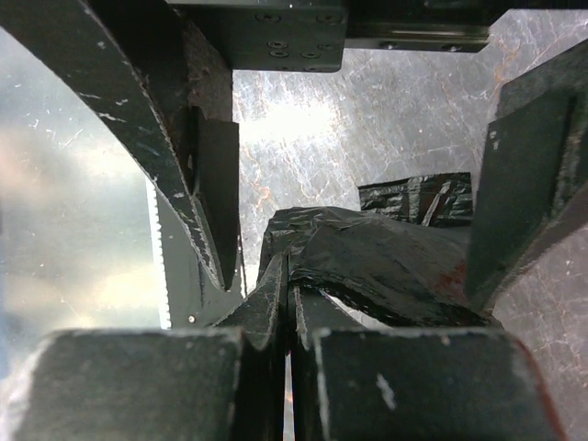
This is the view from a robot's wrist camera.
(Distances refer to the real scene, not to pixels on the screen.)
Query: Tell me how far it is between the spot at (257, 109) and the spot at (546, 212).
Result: Straight line: 38.4 cm.
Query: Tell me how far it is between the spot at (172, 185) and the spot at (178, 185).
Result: Straight line: 0.2 cm.
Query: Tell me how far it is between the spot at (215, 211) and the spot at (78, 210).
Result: Straight line: 49.4 cm.
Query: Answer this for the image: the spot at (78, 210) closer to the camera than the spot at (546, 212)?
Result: no
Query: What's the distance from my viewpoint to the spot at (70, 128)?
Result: 51.4 cm or so.
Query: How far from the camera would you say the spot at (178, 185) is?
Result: Roughly 9.6 cm from the viewpoint.
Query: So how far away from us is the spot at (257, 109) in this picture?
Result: It's 43.2 cm away.
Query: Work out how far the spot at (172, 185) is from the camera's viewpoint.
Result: The camera is 9.6 cm from the spot at (172, 185).
